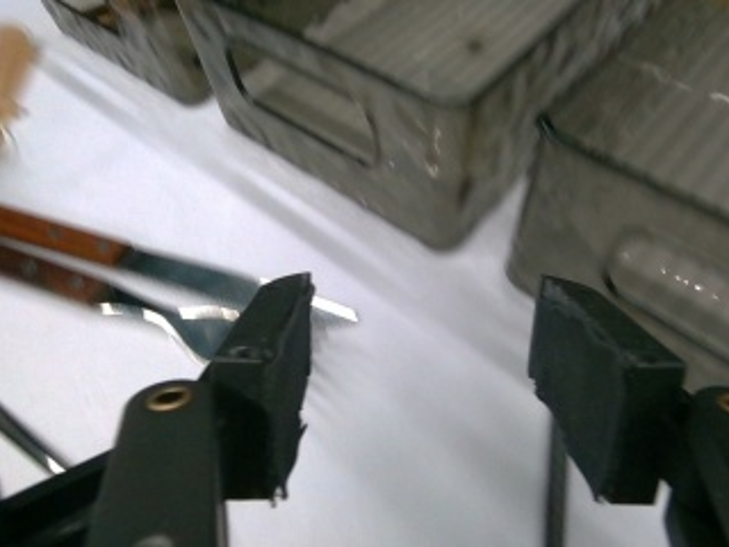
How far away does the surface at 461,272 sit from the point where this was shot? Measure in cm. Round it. About 20 cm
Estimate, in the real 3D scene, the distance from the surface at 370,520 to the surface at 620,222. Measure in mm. About 117 mm
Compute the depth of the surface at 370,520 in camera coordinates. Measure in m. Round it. About 0.16 m
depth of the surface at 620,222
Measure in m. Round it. About 0.13 m
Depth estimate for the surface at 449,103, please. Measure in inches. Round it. About 6 in
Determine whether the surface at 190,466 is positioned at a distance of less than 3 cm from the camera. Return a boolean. False
